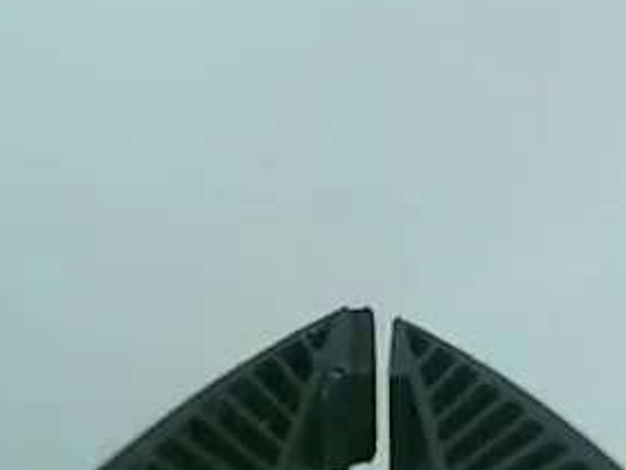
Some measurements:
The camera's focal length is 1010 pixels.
- Tell me the distance between the camera and the spot at 158,354. Tell me briefly.
- It's roughly 47.3 cm from the lens.
- How far is the spot at 602,172 located from the spot at 455,205? Tell me briefly.
- The distance is about 6.2 cm.
- How far apart, point to point, are the spot at 3,199 and the spot at 602,297? Tell me briefly.
- Roughly 26.1 cm in a straight line.
- I want to know how far the spot at 109,129 is from the camera. Tell me briefly.
- The depth is 42.9 cm.
- The spot at 602,172 is how far from the camera? Tell me briefly.
- Somewhere near 40.7 cm.
